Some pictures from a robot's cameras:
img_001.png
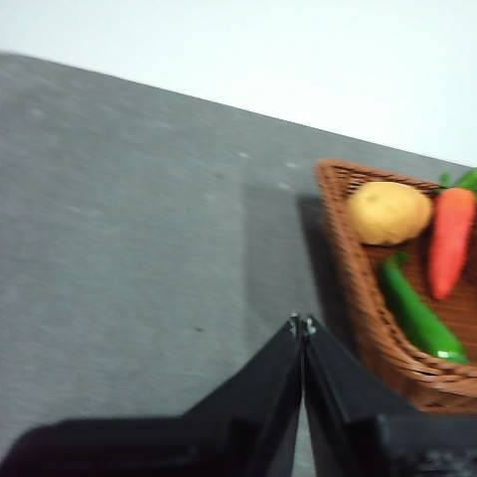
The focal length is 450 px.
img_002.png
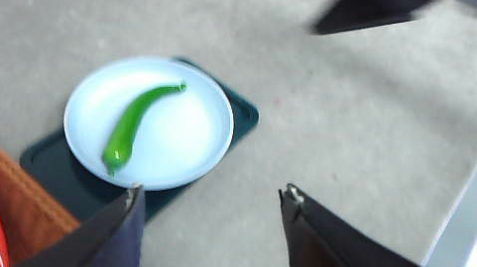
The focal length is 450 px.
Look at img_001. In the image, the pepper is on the right.
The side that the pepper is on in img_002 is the left.
